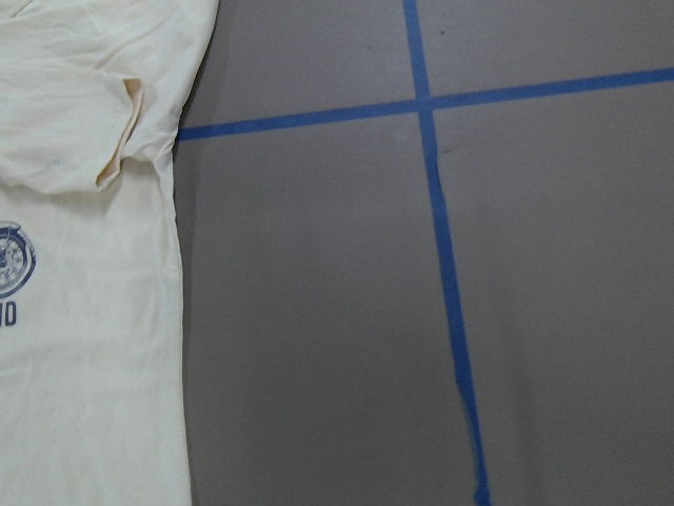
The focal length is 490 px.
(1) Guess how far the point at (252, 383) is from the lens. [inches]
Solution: approx. 12.1 in
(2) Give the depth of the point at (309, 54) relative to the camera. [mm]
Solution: approx. 361 mm
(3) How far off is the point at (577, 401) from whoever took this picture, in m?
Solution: approx. 0.286 m
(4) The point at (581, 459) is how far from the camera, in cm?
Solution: approx. 27.8 cm
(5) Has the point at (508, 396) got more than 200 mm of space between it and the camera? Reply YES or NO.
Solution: YES
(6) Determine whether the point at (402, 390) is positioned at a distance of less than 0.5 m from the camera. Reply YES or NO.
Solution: YES
